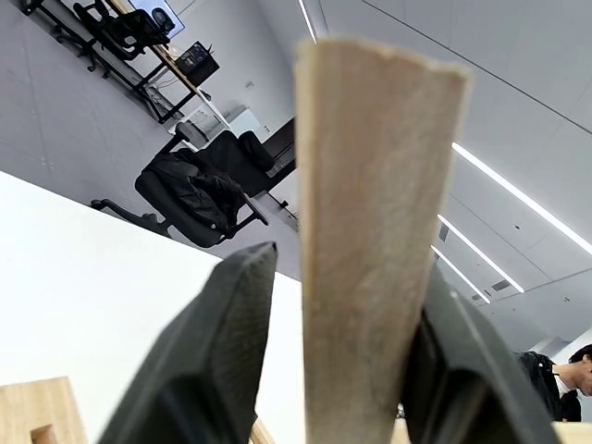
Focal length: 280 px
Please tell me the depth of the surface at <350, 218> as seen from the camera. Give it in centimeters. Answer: 5.4 cm.
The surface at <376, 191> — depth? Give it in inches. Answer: 2.1 in.
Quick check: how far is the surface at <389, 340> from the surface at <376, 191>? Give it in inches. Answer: 1.3 in.
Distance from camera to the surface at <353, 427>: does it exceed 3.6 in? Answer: No.
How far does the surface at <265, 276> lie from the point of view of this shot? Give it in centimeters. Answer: 7.7 cm.
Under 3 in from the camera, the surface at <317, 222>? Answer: Yes.
